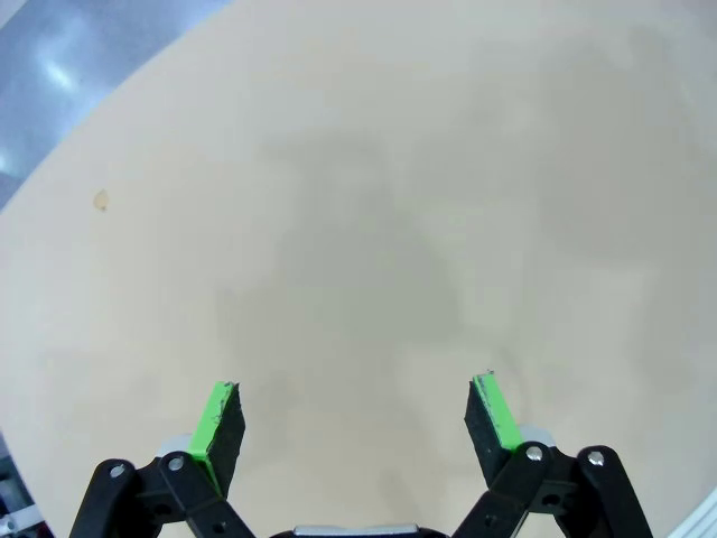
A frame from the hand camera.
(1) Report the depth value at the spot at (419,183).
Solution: Approx. 26.4 cm
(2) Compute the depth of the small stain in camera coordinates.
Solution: Approx. 28.9 cm
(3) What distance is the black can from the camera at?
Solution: I don't see a black can.
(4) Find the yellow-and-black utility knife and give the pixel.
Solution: I can't tell, because I don't see any yellow-and-black utility knife.
